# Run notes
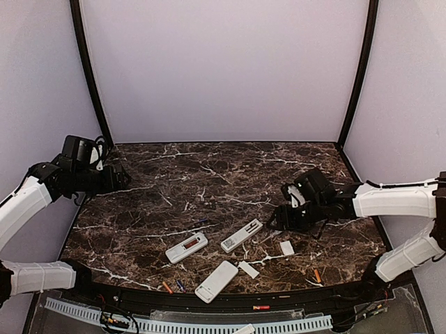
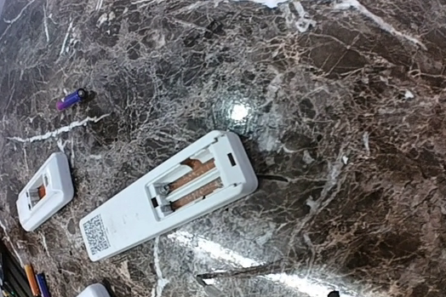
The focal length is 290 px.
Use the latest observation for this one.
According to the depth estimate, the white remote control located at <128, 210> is 7.0 inches from the camera.
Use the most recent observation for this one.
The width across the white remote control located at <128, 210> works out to 1.4 inches.
